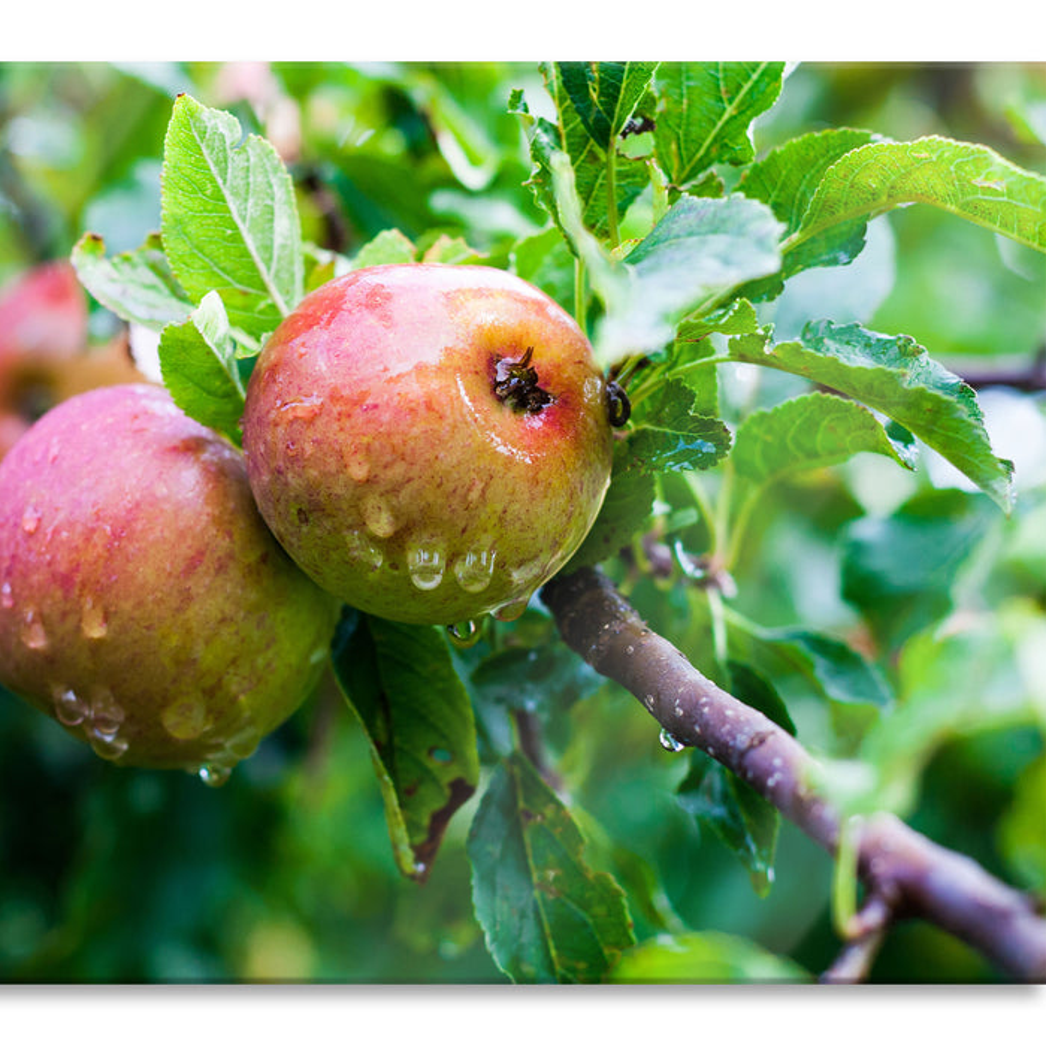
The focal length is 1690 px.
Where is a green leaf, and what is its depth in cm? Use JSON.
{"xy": [895, 390], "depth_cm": 30.4}
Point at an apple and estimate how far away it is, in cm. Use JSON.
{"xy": [142, 586], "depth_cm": 32.1}
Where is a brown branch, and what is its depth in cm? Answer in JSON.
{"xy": [800, 777], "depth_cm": 27.4}
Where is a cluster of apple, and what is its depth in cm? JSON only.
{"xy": [274, 526], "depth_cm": 31.4}
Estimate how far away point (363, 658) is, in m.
0.360
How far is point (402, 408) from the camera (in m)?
0.291
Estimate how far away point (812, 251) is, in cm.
33.2
